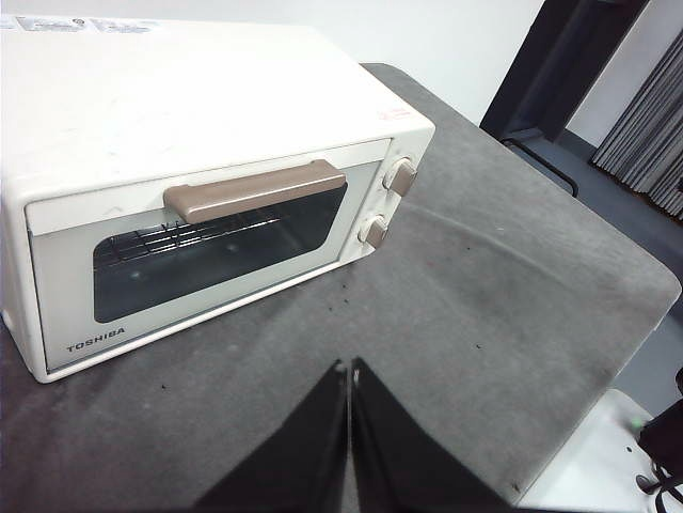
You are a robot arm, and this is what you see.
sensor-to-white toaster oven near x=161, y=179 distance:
297 mm
